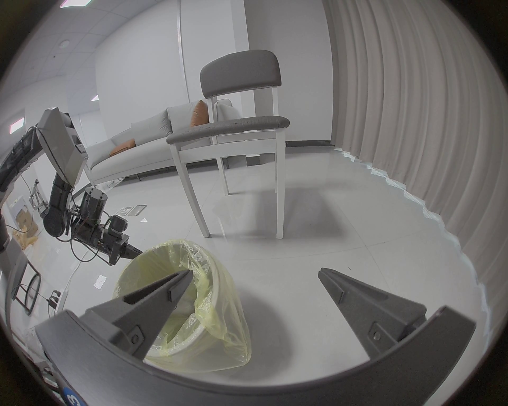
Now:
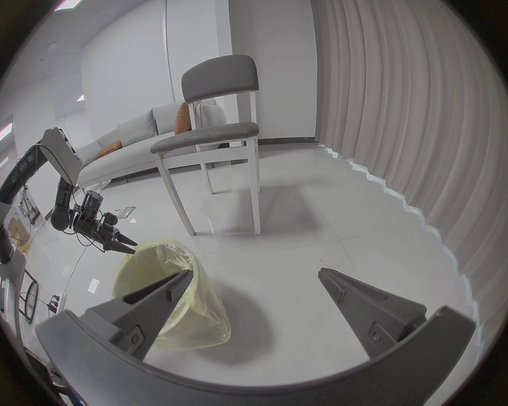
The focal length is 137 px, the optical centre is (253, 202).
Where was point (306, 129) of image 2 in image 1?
[322, 132]
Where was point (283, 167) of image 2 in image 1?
[300, 169]
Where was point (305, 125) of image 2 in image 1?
[321, 128]
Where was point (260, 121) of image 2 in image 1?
hidden
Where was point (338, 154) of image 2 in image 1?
[355, 158]
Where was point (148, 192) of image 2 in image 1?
[160, 191]
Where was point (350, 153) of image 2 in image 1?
[369, 156]
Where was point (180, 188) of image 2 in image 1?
[195, 186]
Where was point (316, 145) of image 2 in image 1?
[331, 149]
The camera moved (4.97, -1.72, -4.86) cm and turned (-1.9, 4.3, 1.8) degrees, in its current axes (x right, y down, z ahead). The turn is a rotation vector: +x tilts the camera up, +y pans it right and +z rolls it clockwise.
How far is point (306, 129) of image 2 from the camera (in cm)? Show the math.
Match in image 1: (322, 132)
Lens distortion: too large to triangulate
Depth by eye ~ 189.4 cm
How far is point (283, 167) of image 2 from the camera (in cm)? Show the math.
Match in image 1: (300, 169)
Lens distortion: small
Without the rotation = (300, 169) rotated by (1.9, -4.3, -1.8) degrees = (288, 164)
Parallax in x = 288 - 283 = 5 px, too small to triangulate
Depth by eye ~ 124.4 cm
